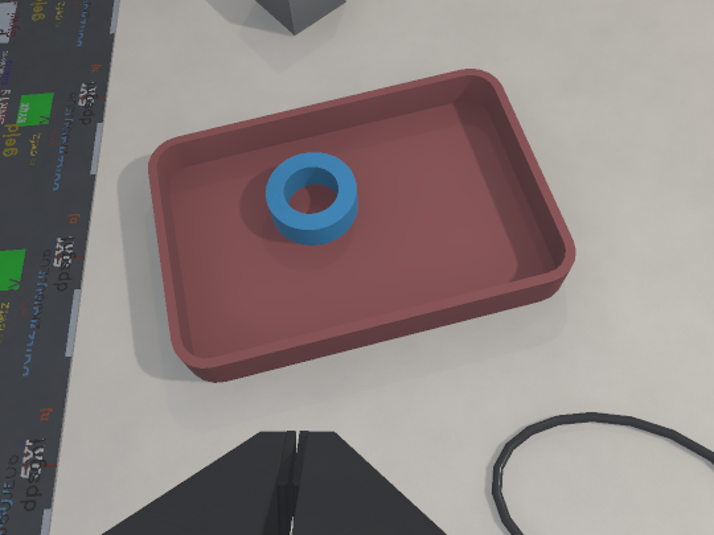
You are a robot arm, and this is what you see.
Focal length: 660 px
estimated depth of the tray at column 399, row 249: 381 millimetres.
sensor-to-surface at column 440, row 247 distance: 380 millimetres.
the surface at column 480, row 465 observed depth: 330 millimetres.
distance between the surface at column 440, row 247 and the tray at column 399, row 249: 24 millimetres.
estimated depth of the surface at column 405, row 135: 415 millimetres.
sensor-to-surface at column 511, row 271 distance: 372 millimetres.
